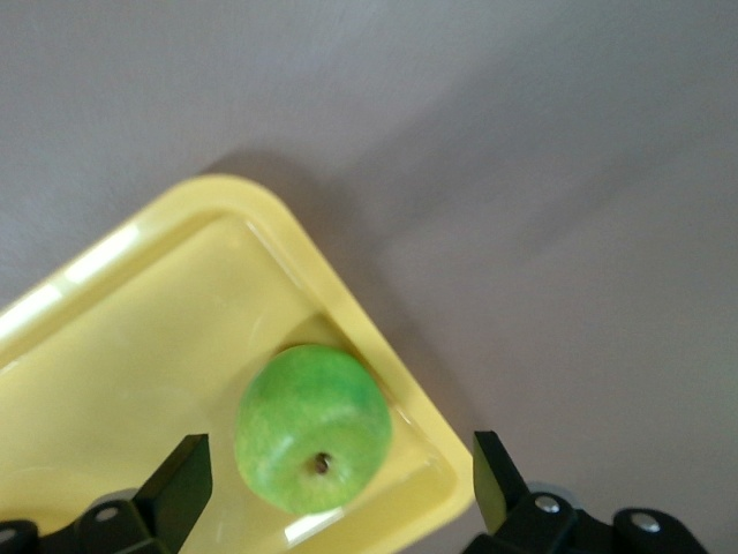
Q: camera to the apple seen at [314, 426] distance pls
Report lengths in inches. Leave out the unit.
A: 8
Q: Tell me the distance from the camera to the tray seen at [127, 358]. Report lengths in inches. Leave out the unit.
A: 10
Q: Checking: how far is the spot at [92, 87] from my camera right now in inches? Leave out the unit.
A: 8
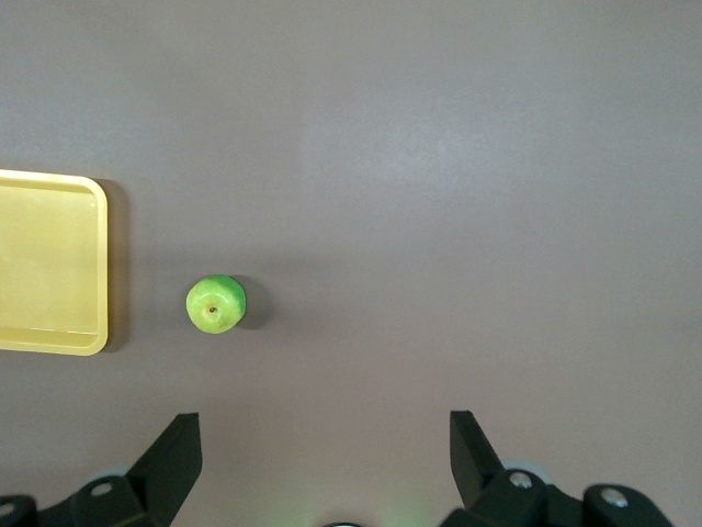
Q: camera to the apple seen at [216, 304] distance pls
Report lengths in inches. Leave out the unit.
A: 23
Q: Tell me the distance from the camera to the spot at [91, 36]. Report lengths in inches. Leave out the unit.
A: 23
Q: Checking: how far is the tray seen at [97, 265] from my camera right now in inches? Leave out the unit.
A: 24
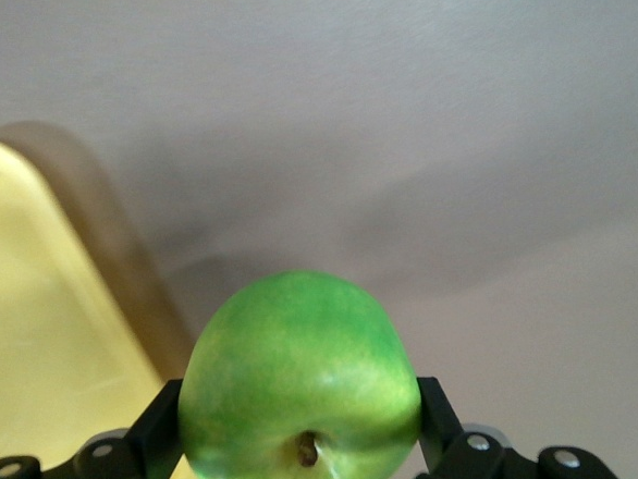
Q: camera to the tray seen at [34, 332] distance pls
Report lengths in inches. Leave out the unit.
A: 11
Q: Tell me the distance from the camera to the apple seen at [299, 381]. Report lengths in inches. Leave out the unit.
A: 5
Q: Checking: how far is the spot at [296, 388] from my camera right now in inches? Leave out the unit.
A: 4
